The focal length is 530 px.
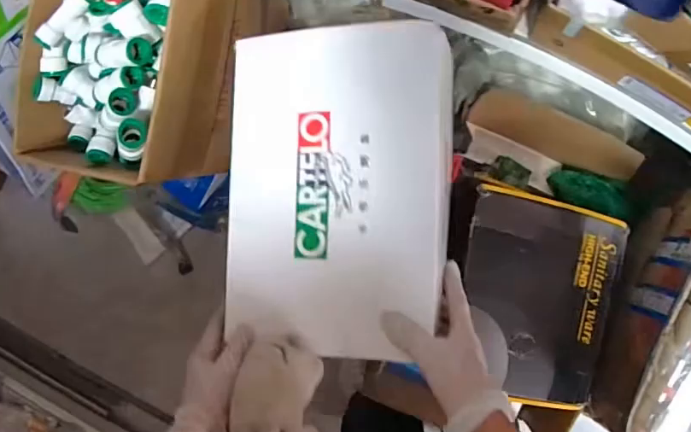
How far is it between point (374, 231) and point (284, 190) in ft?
0.31

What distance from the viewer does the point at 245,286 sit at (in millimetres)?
500

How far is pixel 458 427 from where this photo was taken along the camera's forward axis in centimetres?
40.3

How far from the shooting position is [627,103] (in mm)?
600

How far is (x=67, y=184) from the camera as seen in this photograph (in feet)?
3.50

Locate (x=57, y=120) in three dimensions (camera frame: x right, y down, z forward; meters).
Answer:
(-0.453, -0.178, 0.753)

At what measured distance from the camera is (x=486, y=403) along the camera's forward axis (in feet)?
1.36

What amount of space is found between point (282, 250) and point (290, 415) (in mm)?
157

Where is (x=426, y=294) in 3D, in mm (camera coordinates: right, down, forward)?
(70, 66, 449)

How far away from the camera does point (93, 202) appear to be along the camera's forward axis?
3.604ft

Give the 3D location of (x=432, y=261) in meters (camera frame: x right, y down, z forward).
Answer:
(0.075, 0.038, 0.452)

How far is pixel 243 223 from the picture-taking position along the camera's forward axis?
0.51 meters

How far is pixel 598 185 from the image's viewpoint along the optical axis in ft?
2.43

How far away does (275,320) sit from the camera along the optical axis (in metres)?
0.49
